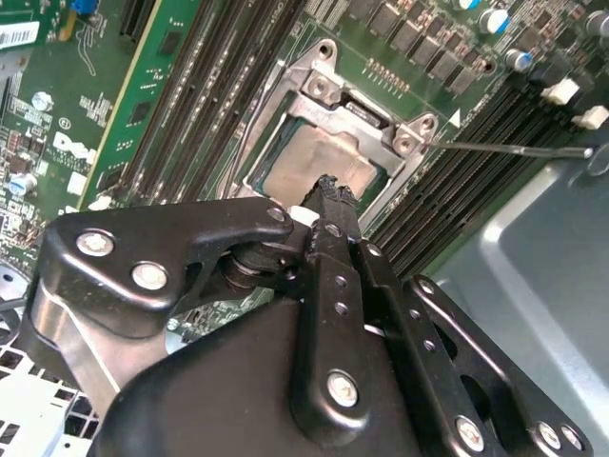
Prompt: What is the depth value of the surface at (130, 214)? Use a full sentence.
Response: Seen from the camera, the surface at (130, 214) lies at a depth of 8.0cm.

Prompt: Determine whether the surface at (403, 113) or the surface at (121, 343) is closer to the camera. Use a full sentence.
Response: In the comparison between the surface at (403, 113) and the surface at (121, 343), the closer to the camera is the surface at (121, 343).

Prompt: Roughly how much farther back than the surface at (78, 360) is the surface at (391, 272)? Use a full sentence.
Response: The additional distance from the camera to the surface at (391, 272), beyond the surface at (78, 360), is 5.0cm.

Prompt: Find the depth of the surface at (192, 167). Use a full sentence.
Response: The photo places the surface at (192, 167) at a depth of 17.8cm.

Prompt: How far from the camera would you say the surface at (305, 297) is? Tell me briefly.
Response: The depth of the surface at (305, 297) is 8.7cm.

